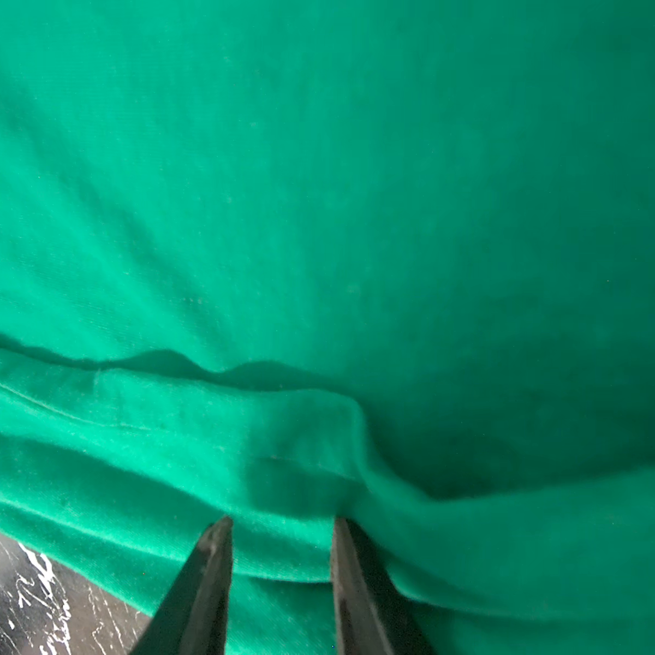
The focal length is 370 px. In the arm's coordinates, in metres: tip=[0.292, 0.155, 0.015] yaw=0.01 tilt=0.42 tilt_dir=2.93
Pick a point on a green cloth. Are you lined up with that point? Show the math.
Green cloth: at (399, 265)
Spot straight below the gripper: (298, 516)
Offset right in the image ≈ 0.019 m
Offset up in the image ≈ 0.067 m
Image right, in the arm's axes = (cos(yaw), sin(yaw)) = (cos(0.01), sin(0.01)) = (1.000, 0.010)
Image up, in the arm's axes = (-sin(yaw), cos(yaw)) = (-0.010, 1.000)
Move = offset right × image right + offset up × image up = 0.019 × (1.000, 0.010) + 0.067 × (-0.010, 1.000) = (0.018, 0.067) m
New position = tip + move = (0.292, 0.155) + (0.018, 0.067) = (0.310, 0.222) m
Distance to move = √(0.018² + 0.067²) = 0.069 m
Lined up (within 0.02 m)? 0.069 ≥ 0.02, so no
